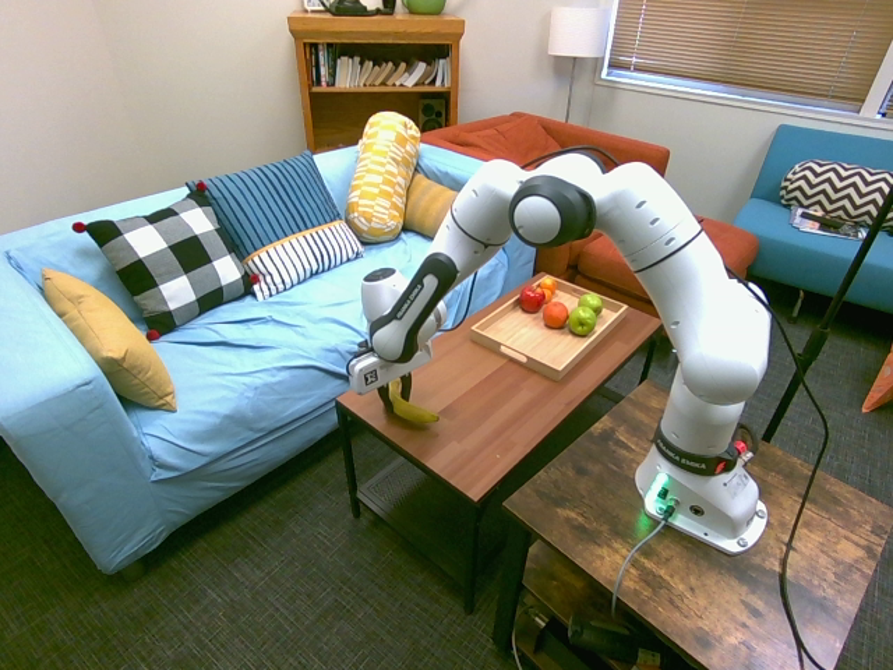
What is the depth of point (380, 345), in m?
1.022
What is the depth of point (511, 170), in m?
0.847
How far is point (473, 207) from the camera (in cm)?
87.9
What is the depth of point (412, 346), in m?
1.007
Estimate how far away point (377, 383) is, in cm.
119.2
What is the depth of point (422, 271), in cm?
93.8
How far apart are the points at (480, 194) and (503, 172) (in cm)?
4.8
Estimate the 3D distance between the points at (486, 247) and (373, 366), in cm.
39.4
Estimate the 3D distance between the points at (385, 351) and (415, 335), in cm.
6.8
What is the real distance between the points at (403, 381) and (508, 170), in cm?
57.1
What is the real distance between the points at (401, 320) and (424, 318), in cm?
4.6
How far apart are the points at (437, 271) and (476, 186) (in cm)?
15.2
